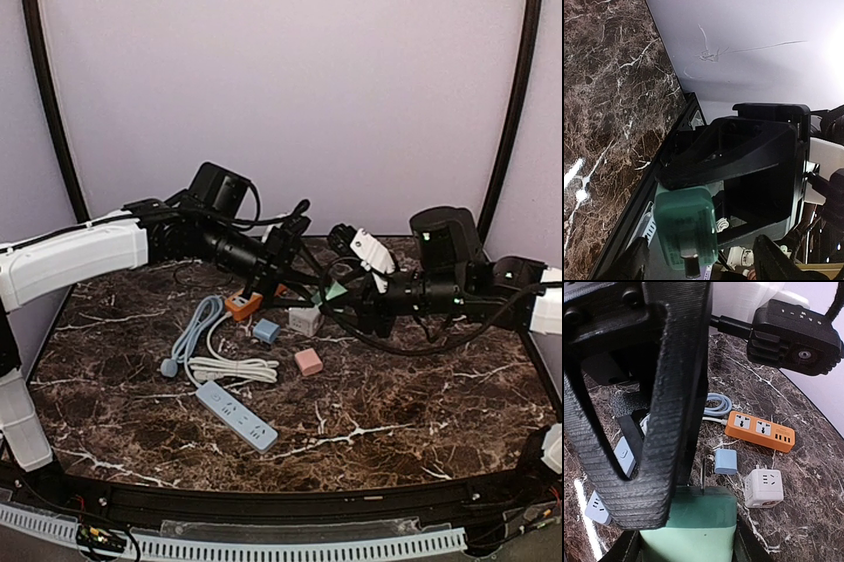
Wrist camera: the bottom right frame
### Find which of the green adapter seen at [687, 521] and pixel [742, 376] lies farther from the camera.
Pixel [742, 376]

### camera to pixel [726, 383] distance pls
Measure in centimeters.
54.9 cm

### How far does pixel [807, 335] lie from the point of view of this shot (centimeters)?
8.4 cm

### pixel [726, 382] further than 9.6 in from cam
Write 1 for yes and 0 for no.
1

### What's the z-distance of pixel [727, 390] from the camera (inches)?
21.0 in

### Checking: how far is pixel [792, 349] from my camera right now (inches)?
3.8 in

